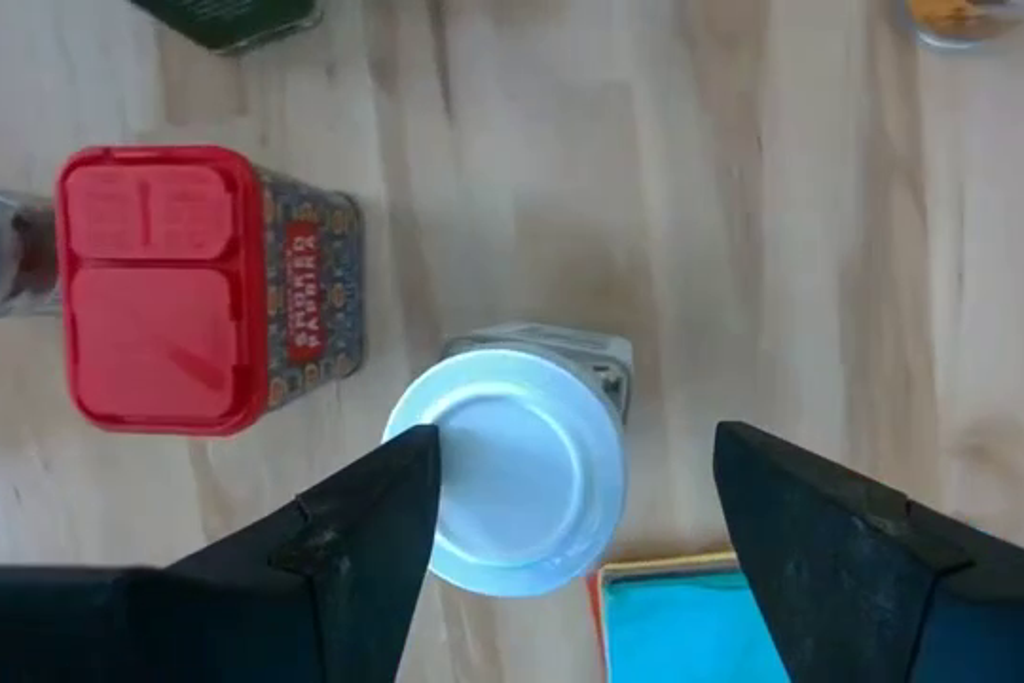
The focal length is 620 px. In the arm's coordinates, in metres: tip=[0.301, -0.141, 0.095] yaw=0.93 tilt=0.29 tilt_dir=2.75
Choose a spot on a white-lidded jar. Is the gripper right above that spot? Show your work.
White-lidded jar: pixel (509, 480)
Spot straight below the gripper: (570, 454)
Gap right in the picture ≈ -0.011 m
Gap up in the picture ≈ -0.004 m
Picture right, in the arm's axes = (cos(yaw), sin(yaw)) = (cos(0.93), sin(0.93)) = (0.598, 0.802)
Picture up, in the arm's axes = (-sin(yaw), cos(yaw)) = (-0.802, 0.598)
Move = gap right × picture right + gap up × picture up = -0.011 × (0.598, 0.802) + (-0.004) × (-0.802, 0.598) = (-0.003, -0.011) m
New position = tip + move = (0.301, -0.141) + (-0.003, -0.011) = (0.298, -0.152) m
Distance to move = √((-0.003)² + (-0.011)²) = 0.011 m
Lined up (within 0.02 m)? 0.011 < 0.02, so yes
